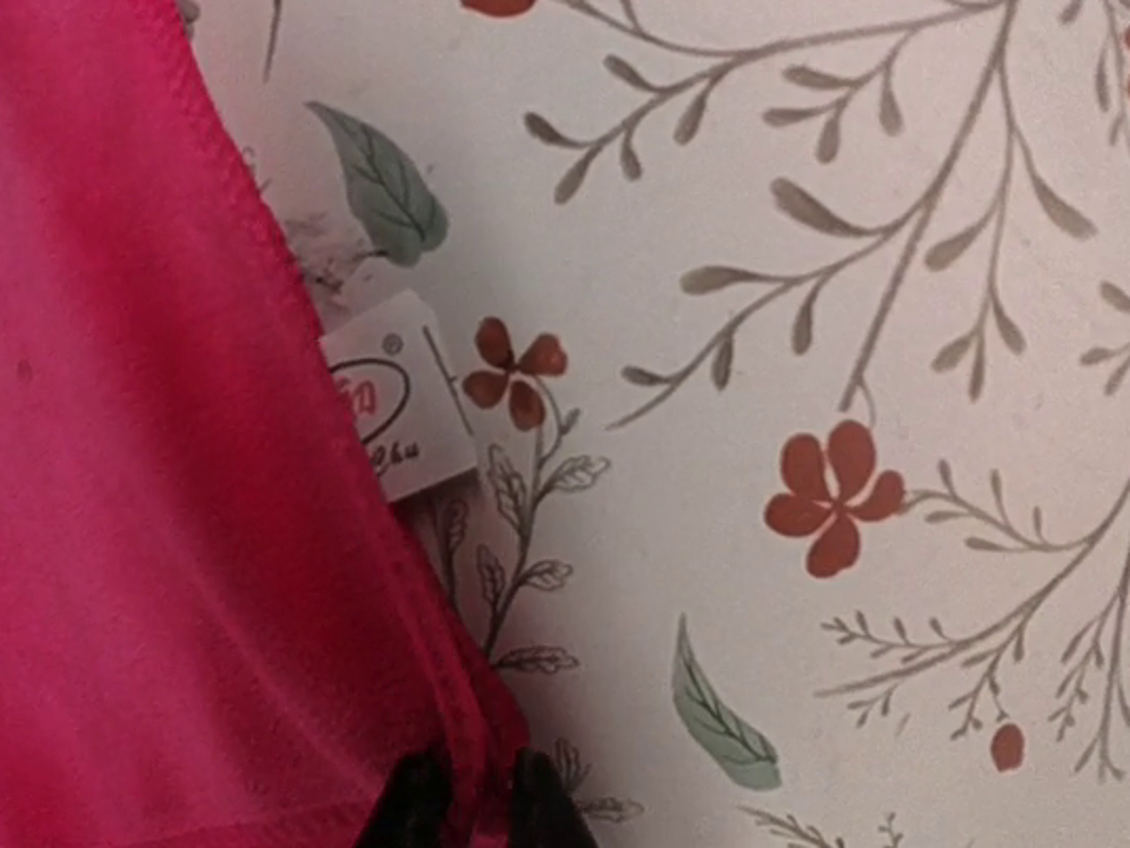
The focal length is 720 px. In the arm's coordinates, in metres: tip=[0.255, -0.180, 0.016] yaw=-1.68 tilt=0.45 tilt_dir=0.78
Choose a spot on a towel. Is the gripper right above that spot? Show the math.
Towel: at (180, 636)
Spot straight below the gripper: (475, 781)
Gap right in the picture ≈ -0.053 m
Gap up in the picture ≈ 0.012 m
Picture right, in the arm's axes = (cos(yaw), sin(yaw)) = (cos(-1.68), sin(-1.68)) = (-0.109, -0.994)
Picture up, in the arm's axes = (-sin(yaw), cos(yaw)) = (0.994, -0.109)
Move = gap right * picture right + gap up * picture up = -0.053 * (-0.109, -0.994) + 0.012 * (0.994, -0.109) = (0.018, 0.051) m
Target = tip + move = (0.255, -0.180) + (0.018, 0.051) = (0.273, -0.129) m
Distance to move = sqrt(0.018^2 + 0.051^2) = 0.054 m
Lined up (within 0.02 m)? 0.054 >= 0.02, so no
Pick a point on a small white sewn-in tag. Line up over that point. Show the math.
Small white sewn-in tag: at (386, 361)
Spot straight below the gripper: (475, 781)
Gap right in the picture ≈ -0.013 m
Gap up in the picture ≈ 0.059 m
Picture right, in the arm's axes = (cos(yaw), sin(yaw)) = (cos(-1.68), sin(-1.68)) = (-0.109, -0.994)
Picture up, in the arm's axes = (-sin(yaw), cos(yaw)) = (0.994, -0.109)
Move = gap right * picture right + gap up * picture up = -0.013 * (-0.109, -0.994) + 0.059 * (0.994, -0.109) = (0.060, 0.006) m
Target = tip + move = (0.255, -0.180) + (0.060, 0.006) = (0.315, -0.174) m
Distance to move = sqrt(0.060^2 + 0.006^2) = 0.060 m
Lined up to begin with (within 0.02 m)? 0.060 >= 0.02, so no
